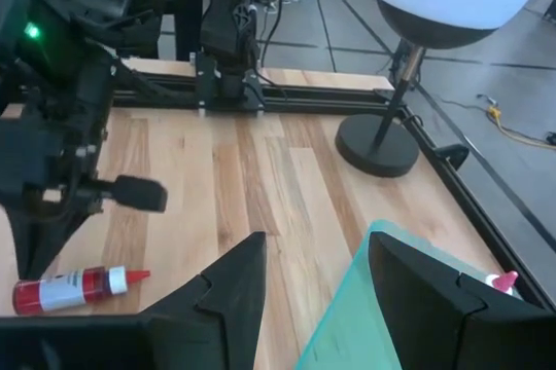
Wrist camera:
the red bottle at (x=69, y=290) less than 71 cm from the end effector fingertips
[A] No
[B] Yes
[B]
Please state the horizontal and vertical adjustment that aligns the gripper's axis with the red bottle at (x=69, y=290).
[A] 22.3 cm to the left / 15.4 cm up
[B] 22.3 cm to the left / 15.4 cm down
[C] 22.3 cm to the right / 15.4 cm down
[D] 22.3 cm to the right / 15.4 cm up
[B]
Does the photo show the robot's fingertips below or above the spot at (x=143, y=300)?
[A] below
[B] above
[B]
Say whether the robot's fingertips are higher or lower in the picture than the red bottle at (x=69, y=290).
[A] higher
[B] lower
[A]
